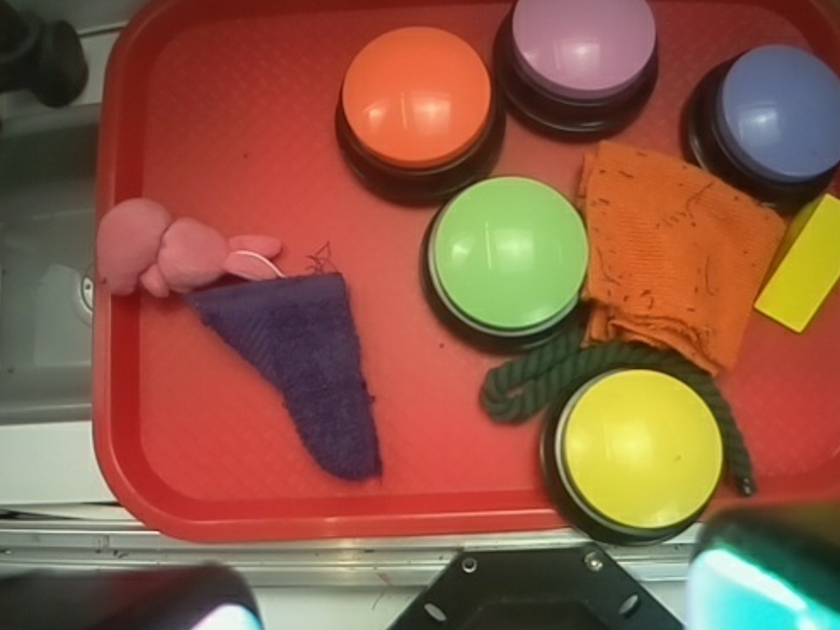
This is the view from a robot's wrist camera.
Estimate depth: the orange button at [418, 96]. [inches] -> Depth: 10.3 in.
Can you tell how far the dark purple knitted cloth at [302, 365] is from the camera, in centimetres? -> Close to 27.7 cm.
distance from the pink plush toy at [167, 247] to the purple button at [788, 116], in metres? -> The distance is about 0.317 m.
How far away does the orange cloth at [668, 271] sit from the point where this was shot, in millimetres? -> It's about 272 mm away.
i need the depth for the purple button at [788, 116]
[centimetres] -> Roughly 27.7 cm from the viewpoint.
